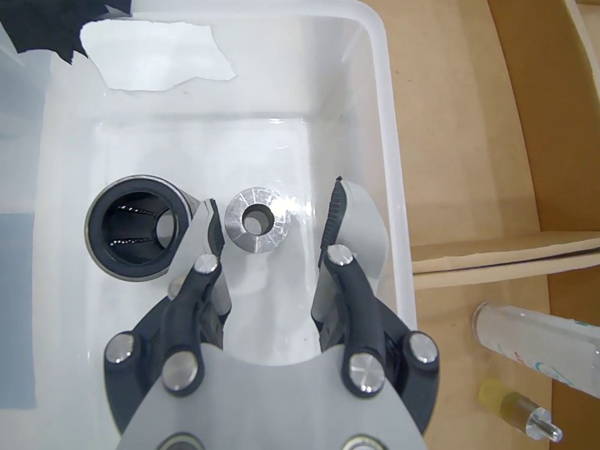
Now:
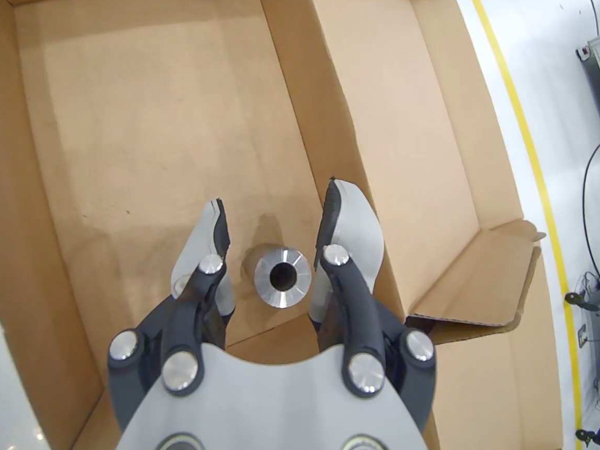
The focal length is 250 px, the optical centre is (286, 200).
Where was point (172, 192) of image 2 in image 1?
[412, 101]
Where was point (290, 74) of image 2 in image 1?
[510, 34]
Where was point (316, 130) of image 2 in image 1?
[536, 77]
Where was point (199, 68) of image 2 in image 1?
[437, 16]
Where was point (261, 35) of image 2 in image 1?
[481, 4]
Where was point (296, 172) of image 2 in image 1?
[505, 114]
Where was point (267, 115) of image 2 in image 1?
[485, 63]
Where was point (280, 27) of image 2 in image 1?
out of view
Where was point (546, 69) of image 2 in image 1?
out of view
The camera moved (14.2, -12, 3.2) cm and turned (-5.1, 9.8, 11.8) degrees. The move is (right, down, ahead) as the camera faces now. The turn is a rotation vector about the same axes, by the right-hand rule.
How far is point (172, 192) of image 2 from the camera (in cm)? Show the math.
Same point in image 1: (412, 101)
Lens distortion: small
Without the rotation = (412, 101) rotated by (5.1, -9.8, -11.8) degrees = (343, 62)
Parallax in x = 343 - 172 = 171 px
Pixels from centre = 343 - 286 = 57 px
Depth = (focal length * move right - pixels from centre * move ahead) / parallax = (250 * 14.2 - 57 * 3.2) / 171 = (3550 - 182.4) / 171 = 3367.6 / 171 = 19.7 cm
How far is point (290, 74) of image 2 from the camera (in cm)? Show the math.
Same point in image 1: (510, 34)
Lens distortion: too large to triangulate
Estimated depth ≈ 21.0 cm
